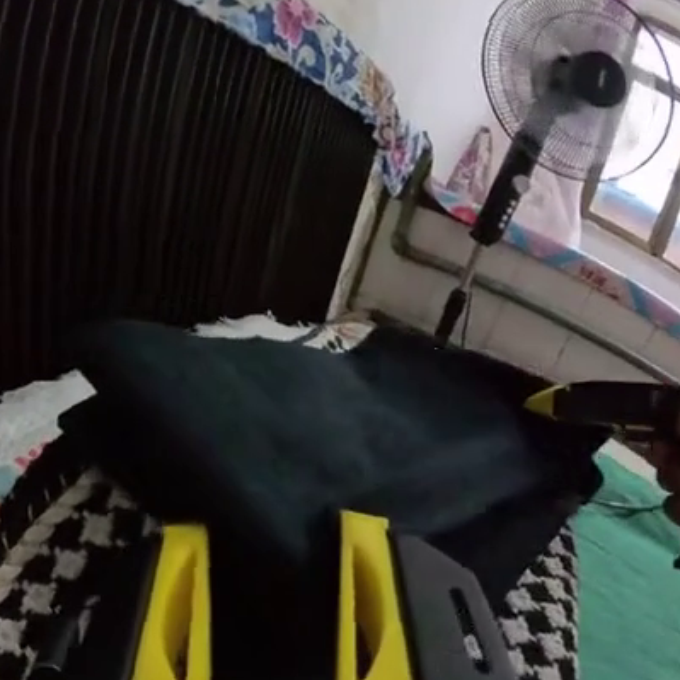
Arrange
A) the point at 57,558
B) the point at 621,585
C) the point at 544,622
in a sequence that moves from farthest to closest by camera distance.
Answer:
the point at 621,585, the point at 544,622, the point at 57,558

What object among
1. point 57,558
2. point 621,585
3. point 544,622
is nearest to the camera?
point 57,558

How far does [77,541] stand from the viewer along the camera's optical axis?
194 millimetres

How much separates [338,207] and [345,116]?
20.7cm

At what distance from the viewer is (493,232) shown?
1.293 metres

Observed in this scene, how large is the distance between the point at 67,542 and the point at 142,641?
0.161 metres

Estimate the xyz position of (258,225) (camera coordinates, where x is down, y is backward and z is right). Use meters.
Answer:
(-0.196, -0.821, -0.130)

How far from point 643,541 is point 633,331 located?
3.183 ft

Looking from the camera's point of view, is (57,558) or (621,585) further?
(621,585)

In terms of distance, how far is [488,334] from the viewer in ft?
5.010

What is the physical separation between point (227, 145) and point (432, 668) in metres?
0.703

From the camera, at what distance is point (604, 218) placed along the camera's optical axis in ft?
10.215

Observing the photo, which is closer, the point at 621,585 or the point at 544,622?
the point at 544,622

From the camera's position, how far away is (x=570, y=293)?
1.422m

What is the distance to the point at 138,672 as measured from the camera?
61mm

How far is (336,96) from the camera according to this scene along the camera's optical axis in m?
0.846

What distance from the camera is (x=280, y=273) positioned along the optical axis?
95.5 centimetres

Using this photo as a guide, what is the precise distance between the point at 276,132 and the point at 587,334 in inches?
42.97

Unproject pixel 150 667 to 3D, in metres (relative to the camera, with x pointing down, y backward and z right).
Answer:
(0.053, -0.063, -0.032)

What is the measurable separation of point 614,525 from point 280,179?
733 mm

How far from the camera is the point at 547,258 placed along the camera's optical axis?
143.4cm

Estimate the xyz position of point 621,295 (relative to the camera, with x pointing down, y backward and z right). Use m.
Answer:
(-0.187, -1.363, 0.827)
